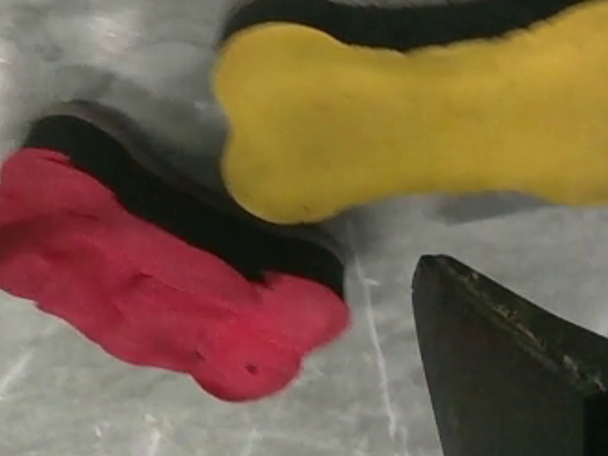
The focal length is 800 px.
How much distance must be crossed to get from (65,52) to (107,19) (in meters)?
0.01

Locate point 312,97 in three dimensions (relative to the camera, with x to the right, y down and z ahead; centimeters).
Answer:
(0.1, -2.1, 12.8)

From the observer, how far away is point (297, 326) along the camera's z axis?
156mm

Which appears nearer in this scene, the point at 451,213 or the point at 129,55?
the point at 129,55

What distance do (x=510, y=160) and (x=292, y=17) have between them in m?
0.04

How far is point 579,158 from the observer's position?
0.14 meters

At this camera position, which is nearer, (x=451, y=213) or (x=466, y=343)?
(x=466, y=343)

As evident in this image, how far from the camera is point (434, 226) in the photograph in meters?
0.17

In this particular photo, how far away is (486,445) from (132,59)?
87 mm

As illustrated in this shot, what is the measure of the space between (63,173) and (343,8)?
5.6 centimetres

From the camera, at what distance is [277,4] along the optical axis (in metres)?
0.13

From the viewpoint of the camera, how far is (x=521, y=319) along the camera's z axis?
0.11 meters

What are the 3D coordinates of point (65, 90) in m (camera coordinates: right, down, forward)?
(-0.045, -0.026, 0.145)

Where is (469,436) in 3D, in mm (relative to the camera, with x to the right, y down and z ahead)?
(24, 30, 123)

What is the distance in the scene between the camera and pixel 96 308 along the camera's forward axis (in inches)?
5.96

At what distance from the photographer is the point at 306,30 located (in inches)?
4.74

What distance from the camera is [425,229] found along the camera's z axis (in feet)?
0.55

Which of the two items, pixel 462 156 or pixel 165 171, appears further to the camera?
pixel 165 171

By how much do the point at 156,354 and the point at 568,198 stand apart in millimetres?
82

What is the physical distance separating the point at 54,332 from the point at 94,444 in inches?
1.63

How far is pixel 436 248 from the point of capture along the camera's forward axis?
170mm
